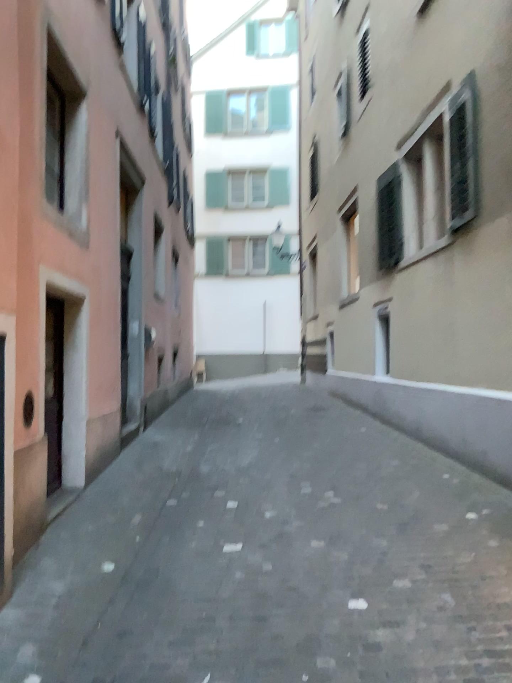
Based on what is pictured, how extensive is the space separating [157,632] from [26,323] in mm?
1741

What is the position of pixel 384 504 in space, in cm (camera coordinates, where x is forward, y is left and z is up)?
(436, -99, -131)

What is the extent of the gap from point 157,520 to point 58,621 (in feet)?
4.92

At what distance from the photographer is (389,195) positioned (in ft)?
10.6

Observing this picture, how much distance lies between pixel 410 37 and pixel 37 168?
7.16ft

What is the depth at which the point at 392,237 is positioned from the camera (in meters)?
3.28

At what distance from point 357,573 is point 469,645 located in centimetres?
79

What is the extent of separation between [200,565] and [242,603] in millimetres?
546

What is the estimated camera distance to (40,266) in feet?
11.8

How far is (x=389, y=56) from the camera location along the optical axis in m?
3.00

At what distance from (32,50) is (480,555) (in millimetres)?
3991

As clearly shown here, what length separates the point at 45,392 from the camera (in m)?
4.22

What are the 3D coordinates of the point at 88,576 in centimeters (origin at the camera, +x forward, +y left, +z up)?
(319, 94, -136)

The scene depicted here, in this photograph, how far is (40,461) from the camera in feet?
12.6

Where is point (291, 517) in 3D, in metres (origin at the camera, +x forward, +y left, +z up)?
(4.14, -0.26, -1.34)

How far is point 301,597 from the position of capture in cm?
292

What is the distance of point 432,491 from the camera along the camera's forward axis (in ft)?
15.4

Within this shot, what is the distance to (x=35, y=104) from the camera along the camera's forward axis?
3.29 m
